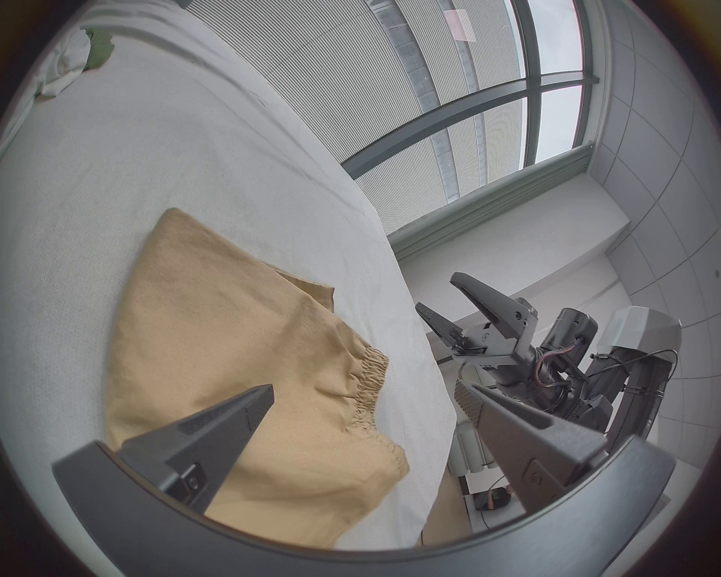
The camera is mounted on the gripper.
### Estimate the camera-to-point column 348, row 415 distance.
It's roughly 0.17 m from the lens.

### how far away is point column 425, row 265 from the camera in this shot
Around 1.85 m.

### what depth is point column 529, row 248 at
The camera is 1.43 m from point column 529, row 248.

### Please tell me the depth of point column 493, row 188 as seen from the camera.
1.33 m.

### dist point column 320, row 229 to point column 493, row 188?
Somewhere around 1.72 m.

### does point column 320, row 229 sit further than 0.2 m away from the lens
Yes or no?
Yes.

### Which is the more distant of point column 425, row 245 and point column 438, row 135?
Looks like point column 425, row 245.

